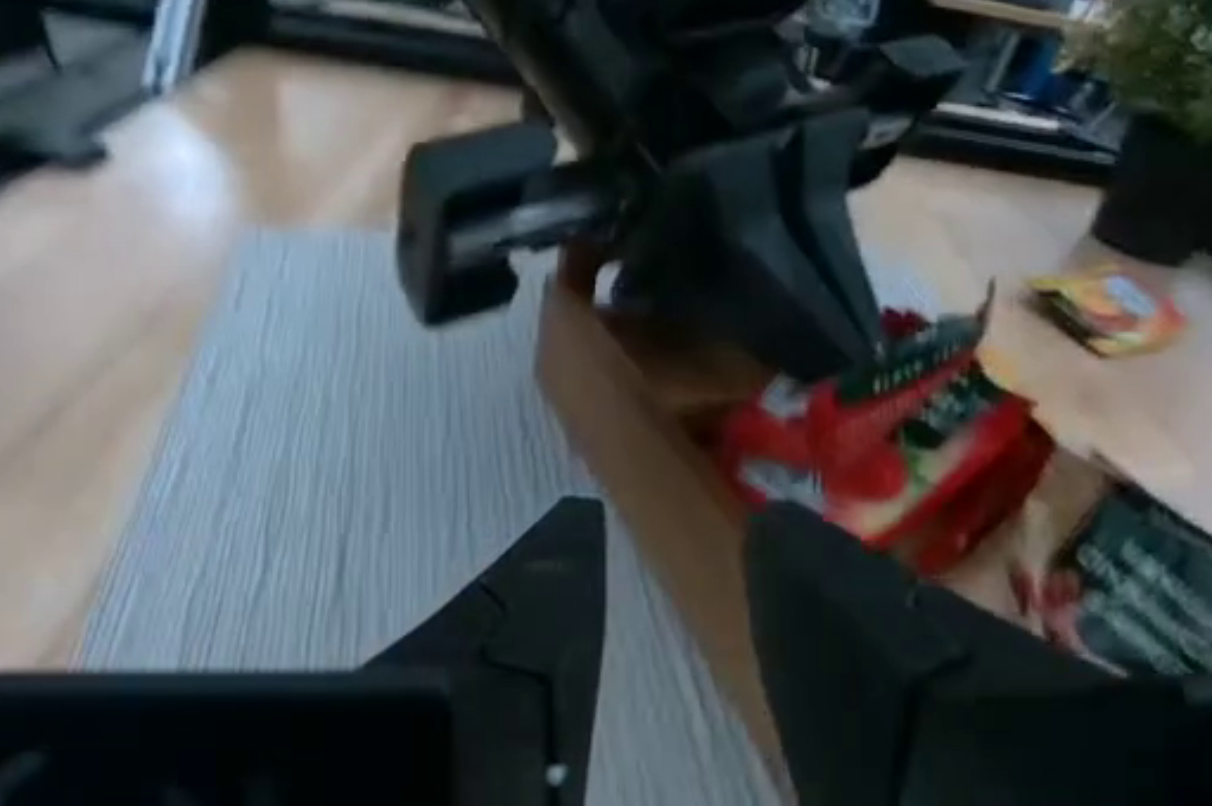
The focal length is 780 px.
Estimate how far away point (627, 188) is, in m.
0.203
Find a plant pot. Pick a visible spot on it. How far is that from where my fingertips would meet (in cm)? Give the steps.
Where the fingertips would meet: pixel (677, 517), depth ≈ 10.9 cm
Plant pot: pixel (1182, 181), depth ≈ 47.2 cm
Ahead = object depth − fingertip depth = 47.2 − 10.9 = 36.3 cm
Right of the fingertips ≈ 34.7 cm
Down from the fingertips ≈ -14.5 cm
Straight-line distance = √(ahead² + right² + down²) = √(36.3² + 34.7² + (-14.5)²) = 52.3 cm
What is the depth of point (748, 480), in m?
0.212
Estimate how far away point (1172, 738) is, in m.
0.037
